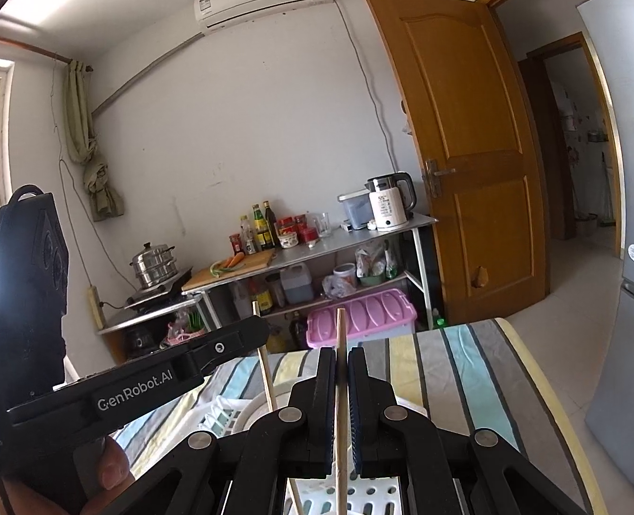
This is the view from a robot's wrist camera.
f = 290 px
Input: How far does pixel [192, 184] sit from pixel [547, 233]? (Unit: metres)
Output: about 2.18 m
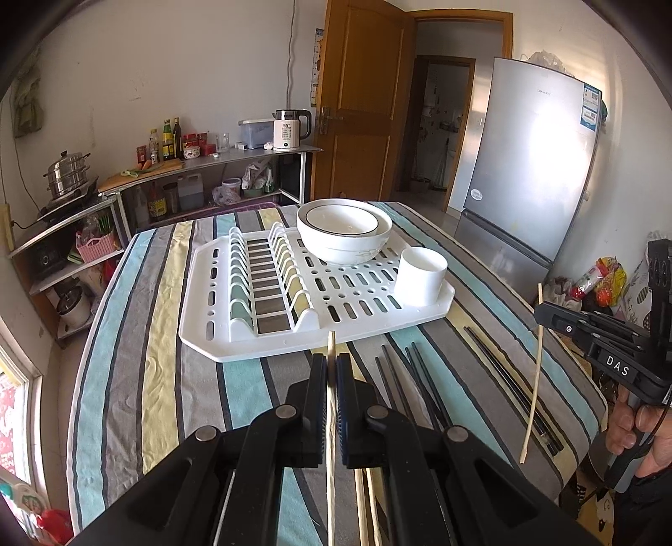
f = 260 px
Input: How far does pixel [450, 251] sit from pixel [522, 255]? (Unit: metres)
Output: about 0.62 m
